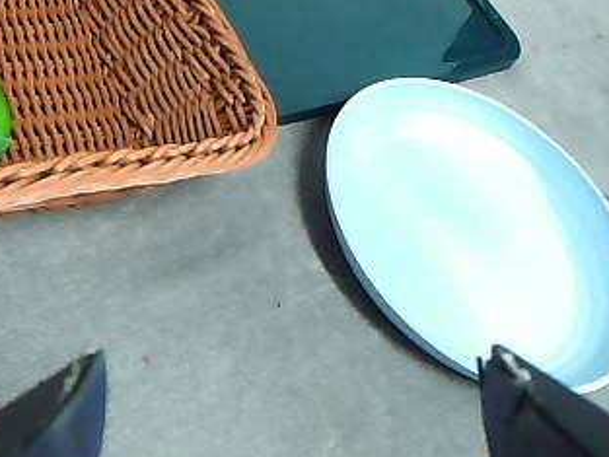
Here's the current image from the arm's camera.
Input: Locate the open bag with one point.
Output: The camera can't see the open bag from here.
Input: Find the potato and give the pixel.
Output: I don't see any potato in this image.
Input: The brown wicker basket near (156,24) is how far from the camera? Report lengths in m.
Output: Roughly 0.410 metres.
